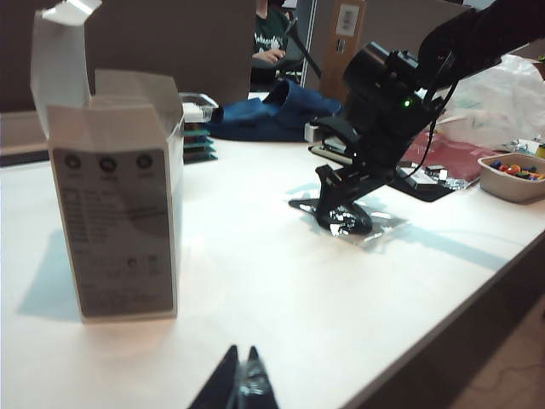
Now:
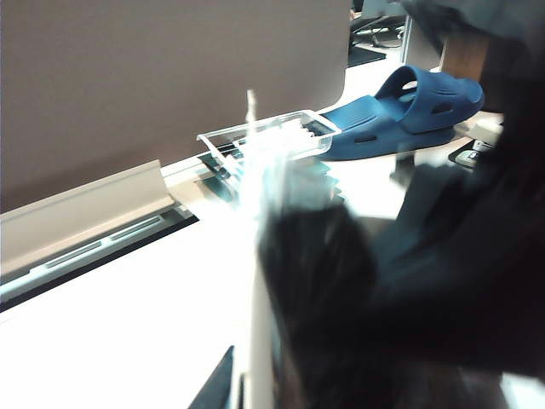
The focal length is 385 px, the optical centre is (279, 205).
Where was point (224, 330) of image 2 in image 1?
hidden
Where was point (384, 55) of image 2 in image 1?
hidden
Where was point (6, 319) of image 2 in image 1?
out of view
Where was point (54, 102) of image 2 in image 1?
out of view
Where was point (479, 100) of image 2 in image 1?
[337, 111]
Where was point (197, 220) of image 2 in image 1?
hidden
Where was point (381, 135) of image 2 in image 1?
[259, 125]
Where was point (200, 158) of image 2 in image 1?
hidden
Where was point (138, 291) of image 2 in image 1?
[34, 182]
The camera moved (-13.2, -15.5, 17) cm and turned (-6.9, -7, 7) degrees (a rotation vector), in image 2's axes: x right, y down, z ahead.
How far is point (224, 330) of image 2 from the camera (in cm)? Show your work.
In image 1: hidden, so can't triangulate
Depth by eye ≈ 36.5 cm
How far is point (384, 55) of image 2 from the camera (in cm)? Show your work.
In image 1: hidden, so can't triangulate
Depth by eye ≈ 113.9 cm
